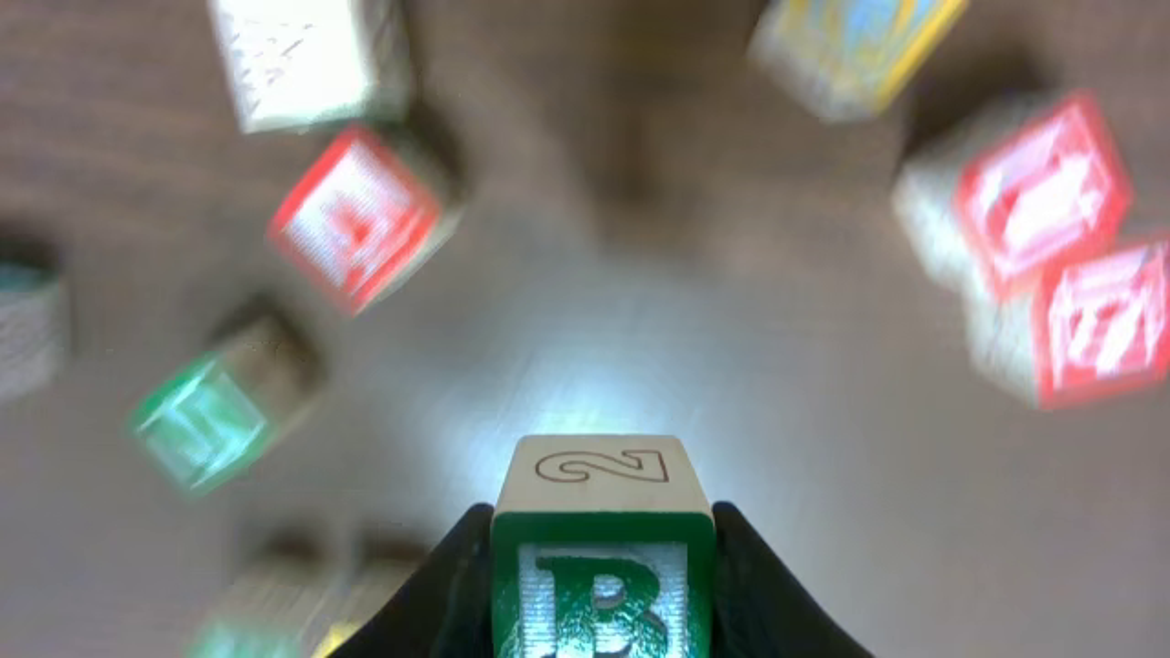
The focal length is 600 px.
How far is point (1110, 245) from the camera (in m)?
0.132
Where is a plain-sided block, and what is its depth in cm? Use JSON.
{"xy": [604, 527], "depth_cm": 7.9}
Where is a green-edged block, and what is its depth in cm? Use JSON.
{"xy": [604, 574], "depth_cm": 7.9}
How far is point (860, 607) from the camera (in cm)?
20.0
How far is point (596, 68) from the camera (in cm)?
15.5
